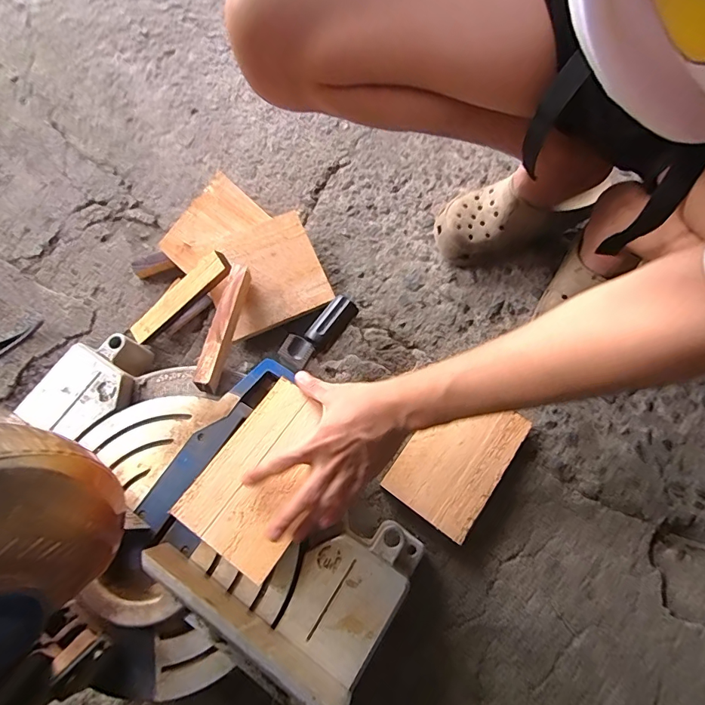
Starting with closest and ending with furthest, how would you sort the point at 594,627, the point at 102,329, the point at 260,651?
the point at 260,651, the point at 594,627, the point at 102,329

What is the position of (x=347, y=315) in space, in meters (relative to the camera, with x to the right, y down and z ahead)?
(-0.006, -0.047, 0.547)

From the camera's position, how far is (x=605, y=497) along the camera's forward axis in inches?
20.77

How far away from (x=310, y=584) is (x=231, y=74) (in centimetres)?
85.8

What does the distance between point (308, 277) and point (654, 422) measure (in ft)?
1.620

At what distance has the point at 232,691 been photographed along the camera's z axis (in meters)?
0.476

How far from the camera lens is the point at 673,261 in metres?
0.270

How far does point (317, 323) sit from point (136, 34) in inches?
30.27

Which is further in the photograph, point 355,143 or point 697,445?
point 355,143

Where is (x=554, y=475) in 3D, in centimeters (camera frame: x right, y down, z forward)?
(25.2, 15.3, 53.7)

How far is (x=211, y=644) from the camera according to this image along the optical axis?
411mm

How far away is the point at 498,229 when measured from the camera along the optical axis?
60.5cm

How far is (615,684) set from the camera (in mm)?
460

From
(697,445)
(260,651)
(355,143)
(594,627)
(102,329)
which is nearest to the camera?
(260,651)

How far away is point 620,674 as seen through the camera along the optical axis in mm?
464

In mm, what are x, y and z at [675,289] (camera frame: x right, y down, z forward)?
(195, -38, 261)

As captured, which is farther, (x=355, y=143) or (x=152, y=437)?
(x=355, y=143)

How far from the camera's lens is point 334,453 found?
0.408m

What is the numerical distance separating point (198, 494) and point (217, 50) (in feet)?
2.730

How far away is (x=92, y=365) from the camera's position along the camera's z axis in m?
0.516

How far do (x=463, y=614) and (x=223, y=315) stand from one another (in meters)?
0.446

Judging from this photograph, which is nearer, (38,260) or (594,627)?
(594,627)

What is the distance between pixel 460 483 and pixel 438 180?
0.467m
